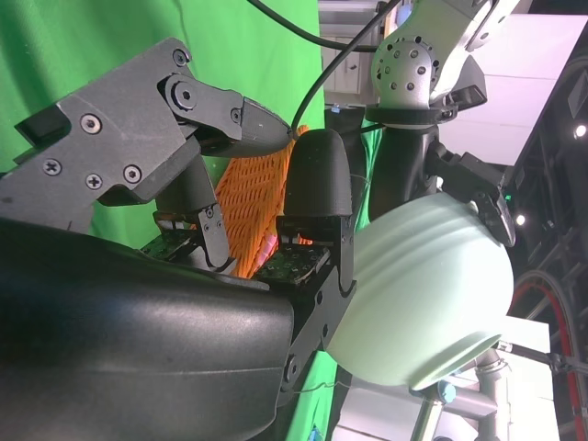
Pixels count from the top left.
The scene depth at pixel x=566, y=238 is 3.77 m.
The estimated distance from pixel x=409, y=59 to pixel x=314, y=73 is 0.44 m.
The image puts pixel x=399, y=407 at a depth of 1.60 m.
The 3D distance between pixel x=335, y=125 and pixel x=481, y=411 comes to 1.25 m.
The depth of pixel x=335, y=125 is 1.25 m.
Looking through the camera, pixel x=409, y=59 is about 0.27 m away.
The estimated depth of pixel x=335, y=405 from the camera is 1.12 m.
